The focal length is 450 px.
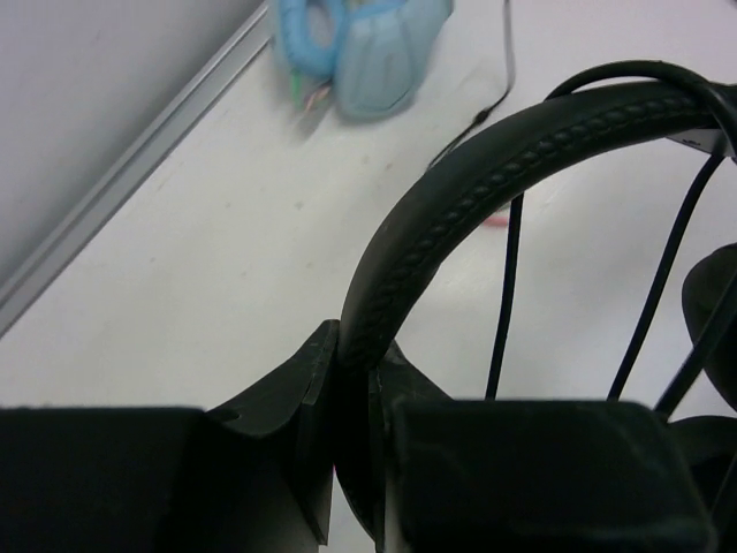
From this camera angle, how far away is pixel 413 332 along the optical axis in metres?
0.479

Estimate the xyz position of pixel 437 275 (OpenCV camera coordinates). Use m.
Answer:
(0.070, -0.007, 0.484)

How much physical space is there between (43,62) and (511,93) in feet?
1.562

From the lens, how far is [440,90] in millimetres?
506

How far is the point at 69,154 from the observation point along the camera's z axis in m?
0.512

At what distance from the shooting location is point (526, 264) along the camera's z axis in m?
0.477

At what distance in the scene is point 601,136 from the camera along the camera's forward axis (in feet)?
0.299

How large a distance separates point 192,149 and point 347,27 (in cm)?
22.9

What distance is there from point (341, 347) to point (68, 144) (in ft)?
1.786

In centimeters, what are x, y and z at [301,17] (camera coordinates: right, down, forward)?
(-6.9, -25.8, 43.6)

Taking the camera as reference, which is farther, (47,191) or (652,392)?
(47,191)

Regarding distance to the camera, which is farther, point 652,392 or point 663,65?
point 652,392

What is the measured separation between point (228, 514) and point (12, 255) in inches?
25.66

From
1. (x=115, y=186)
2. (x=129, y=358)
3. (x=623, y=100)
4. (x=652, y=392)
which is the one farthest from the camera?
(x=115, y=186)

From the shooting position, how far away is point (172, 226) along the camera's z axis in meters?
0.515

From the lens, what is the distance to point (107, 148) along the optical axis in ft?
1.782

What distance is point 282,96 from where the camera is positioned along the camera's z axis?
1.712 feet

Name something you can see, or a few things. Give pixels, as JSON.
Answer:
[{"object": "cable", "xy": [507, 288]}]
